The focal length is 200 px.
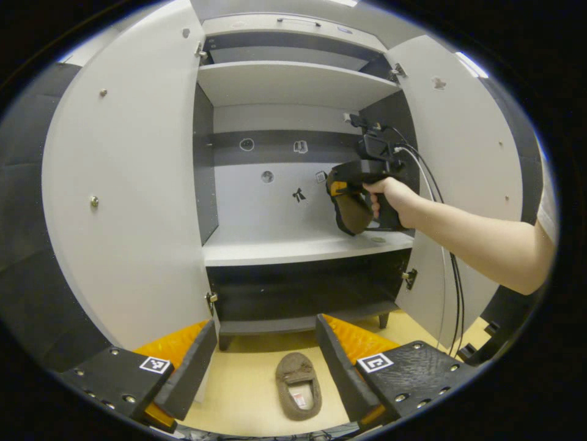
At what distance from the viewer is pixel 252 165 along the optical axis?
0.579 meters

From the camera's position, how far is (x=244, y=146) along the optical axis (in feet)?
1.831

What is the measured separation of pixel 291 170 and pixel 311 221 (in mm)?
201

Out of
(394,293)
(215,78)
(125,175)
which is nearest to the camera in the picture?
(125,175)

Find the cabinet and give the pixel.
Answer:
[131,203]

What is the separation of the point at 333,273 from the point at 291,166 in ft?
1.412

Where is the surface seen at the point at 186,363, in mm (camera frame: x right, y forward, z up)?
(-52, 65, -88)

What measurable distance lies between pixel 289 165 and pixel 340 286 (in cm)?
45.8

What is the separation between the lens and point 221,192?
0.584 metres

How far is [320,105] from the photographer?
55.9 cm

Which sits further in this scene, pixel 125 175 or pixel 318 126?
pixel 318 126

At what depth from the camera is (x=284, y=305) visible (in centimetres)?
48.0

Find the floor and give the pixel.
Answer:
(247, 380)

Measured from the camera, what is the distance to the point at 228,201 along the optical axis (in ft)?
1.956

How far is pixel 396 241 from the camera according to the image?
1.345ft

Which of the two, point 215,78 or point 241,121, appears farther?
point 241,121

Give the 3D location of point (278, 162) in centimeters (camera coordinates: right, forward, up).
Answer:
(-4.3, 59.0, 20.6)

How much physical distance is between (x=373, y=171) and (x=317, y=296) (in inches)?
16.17

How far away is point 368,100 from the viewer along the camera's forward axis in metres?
0.477
